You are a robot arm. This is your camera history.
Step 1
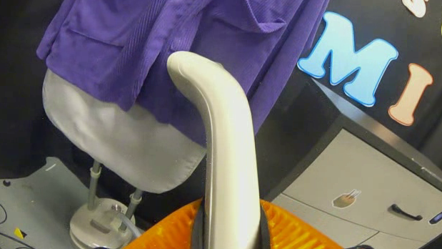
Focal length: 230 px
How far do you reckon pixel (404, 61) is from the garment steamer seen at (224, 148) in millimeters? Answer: roughly 1007 mm
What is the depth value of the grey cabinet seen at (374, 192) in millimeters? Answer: roughly 327 mm
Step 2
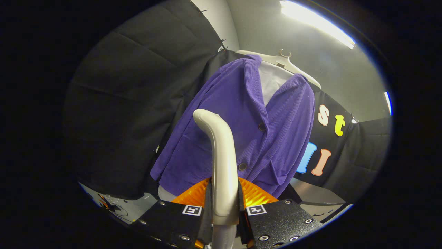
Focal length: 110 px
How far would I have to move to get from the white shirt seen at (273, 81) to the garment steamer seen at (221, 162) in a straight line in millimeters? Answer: roughly 325 mm
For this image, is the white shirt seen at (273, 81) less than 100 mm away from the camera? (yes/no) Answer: no
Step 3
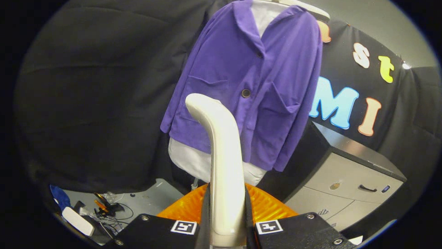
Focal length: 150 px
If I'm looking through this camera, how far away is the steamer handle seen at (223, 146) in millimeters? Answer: roughly 136 mm
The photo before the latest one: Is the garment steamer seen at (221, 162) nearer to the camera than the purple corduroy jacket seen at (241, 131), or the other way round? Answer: the garment steamer
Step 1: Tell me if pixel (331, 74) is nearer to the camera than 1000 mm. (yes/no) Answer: yes
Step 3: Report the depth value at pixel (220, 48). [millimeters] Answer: roughly 364 mm
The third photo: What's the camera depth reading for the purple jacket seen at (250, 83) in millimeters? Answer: roughly 341 mm
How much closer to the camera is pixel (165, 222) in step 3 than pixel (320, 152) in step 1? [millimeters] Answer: 245 mm
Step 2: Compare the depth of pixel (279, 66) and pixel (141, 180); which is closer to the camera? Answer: pixel (279, 66)
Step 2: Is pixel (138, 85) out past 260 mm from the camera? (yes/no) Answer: yes
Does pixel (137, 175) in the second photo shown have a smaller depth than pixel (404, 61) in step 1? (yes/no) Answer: yes
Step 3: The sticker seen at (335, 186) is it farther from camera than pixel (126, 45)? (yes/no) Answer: no
